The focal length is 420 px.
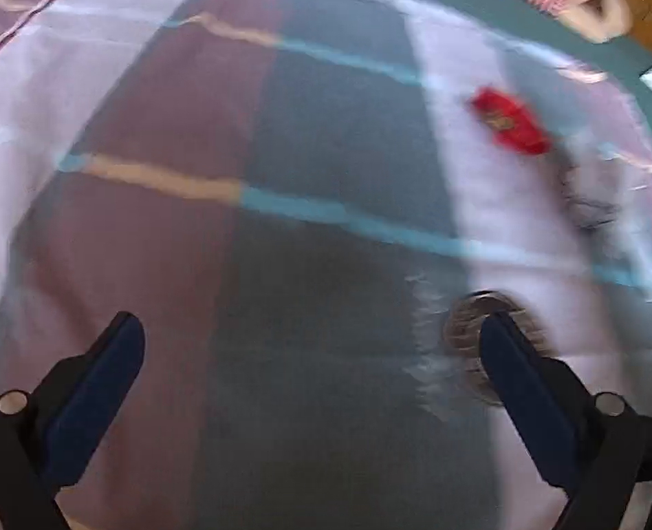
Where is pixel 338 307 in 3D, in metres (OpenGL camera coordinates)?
(0.007, -0.024, -0.235)

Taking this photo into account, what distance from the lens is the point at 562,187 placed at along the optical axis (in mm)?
370

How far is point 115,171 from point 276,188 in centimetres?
10.6

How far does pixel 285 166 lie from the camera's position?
11.10 inches

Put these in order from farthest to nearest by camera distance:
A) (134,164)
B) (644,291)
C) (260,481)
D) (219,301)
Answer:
1. (644,291)
2. (134,164)
3. (219,301)
4. (260,481)

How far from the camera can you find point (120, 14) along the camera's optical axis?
339mm

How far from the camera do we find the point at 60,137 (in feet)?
0.79

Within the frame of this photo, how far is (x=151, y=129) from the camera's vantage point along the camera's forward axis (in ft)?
0.88

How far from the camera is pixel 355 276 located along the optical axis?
250mm

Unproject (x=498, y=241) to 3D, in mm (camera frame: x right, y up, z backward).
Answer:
(130, 15, -300)

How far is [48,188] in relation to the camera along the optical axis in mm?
218

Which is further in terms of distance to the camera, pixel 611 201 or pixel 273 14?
pixel 273 14

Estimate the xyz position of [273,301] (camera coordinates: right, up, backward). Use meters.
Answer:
(-0.028, -0.020, -0.226)

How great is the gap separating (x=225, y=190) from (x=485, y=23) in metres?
0.59

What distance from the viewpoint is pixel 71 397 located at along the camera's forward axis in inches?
2.85

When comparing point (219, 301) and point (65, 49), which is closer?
point (219, 301)

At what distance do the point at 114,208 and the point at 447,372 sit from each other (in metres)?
0.21

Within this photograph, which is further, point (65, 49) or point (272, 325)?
point (65, 49)

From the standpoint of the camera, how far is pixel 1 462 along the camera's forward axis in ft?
0.16

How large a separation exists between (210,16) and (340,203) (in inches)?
10.61

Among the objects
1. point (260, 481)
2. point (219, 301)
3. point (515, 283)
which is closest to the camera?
point (260, 481)

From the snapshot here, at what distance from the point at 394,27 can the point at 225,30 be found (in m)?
0.23

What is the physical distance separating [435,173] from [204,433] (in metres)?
0.25
